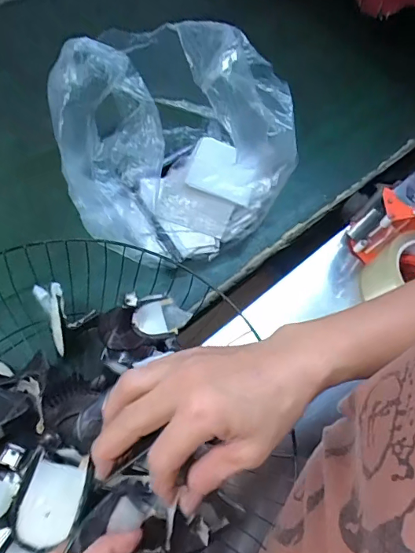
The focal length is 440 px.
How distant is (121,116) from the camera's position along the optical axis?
49.1cm

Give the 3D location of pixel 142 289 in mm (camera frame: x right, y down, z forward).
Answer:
(-72, 14, 488)

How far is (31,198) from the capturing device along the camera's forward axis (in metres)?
0.514

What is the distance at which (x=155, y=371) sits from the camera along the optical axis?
11.42 inches

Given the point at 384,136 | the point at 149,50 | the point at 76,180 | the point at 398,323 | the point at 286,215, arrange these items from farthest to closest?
the point at 384,136 > the point at 286,215 > the point at 149,50 > the point at 76,180 > the point at 398,323

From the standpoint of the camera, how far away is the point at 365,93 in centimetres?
89.2

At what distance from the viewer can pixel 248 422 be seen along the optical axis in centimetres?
26.3

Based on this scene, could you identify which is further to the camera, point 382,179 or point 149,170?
point 382,179

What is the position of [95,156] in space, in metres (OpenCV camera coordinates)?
(-0.122, -0.131, 0.481)

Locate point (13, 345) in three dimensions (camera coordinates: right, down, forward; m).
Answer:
(-0.184, 0.065, 0.420)

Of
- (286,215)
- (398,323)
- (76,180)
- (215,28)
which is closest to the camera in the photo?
(398,323)

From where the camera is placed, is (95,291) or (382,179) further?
(382,179)

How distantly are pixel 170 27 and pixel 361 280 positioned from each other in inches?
14.40

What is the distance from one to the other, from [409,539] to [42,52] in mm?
673

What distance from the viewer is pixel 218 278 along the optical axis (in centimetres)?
52.0

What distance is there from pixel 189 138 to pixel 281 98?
0.179 m

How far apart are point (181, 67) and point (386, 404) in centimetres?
44.6

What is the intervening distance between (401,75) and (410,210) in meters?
0.474

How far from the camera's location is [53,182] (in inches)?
20.62

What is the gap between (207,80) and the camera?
42.9 centimetres

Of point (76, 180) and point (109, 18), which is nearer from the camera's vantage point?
point (76, 180)

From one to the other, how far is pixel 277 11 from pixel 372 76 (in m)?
0.218

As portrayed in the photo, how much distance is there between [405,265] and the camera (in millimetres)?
529
